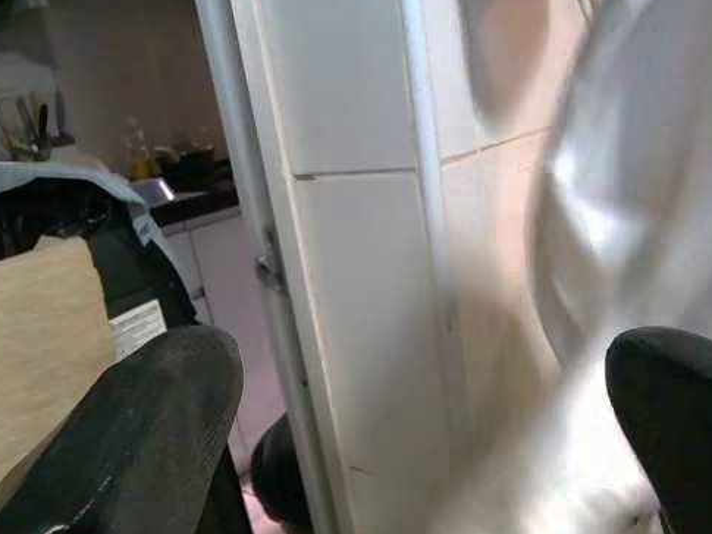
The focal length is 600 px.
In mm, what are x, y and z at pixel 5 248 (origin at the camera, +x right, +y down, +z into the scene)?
(-354, -18, 619)

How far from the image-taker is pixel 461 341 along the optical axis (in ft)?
1.513

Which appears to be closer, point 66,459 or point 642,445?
point 66,459

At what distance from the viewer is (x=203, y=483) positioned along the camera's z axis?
0.088 m

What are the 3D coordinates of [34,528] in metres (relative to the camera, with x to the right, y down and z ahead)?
(-0.030, 0.024, 0.055)

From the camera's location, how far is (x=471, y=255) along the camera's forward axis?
46.5cm

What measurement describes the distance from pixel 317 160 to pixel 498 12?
0.183 m

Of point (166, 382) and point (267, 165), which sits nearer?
point (166, 382)

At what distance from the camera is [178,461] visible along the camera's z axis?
7.7 centimetres

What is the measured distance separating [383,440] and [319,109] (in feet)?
0.959

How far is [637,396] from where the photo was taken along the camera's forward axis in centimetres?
9.1

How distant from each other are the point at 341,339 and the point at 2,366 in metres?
0.254

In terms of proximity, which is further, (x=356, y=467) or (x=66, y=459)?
(x=356, y=467)

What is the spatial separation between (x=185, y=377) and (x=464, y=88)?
0.406m

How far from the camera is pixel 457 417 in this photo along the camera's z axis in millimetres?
475

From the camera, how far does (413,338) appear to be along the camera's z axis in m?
0.473

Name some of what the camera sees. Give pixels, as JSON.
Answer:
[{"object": "hanging garment", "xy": [671, 231]}]

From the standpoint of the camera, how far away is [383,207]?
1.480 ft
